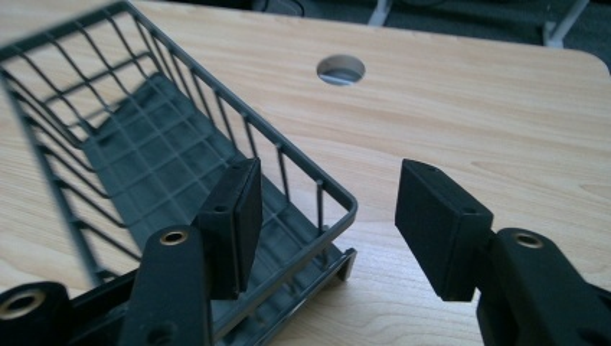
(1) If you measured from the camera, how much farther would point (x=568, y=219) be than point (x=441, y=270)? Answer in inches. Answer in a sentence.
Solution: My estimate is 5.4 in.
(2) If you measured from the camera, how much farther would point (x=506, y=54) be than point (x=84, y=149)? Answer in inches. Answer in a sentence.
Solution: My estimate is 2.0 in.
(3) What depth does the camera see point (x=335, y=94) at? Answer in inches. Tell me briefly.
Solution: Approximately 11.8 in.
(4) Straight-line distance, point (x=84, y=149) to point (x=558, y=101)? Answer in inches. Tell me briefly.
Solution: Roughly 16.5 in in a straight line.
(5) Give me the direct distance from point (x=506, y=54) to point (x=335, y=94). Answer in inches. Tell me briefly.
Solution: Somewhere around 7.3 in.
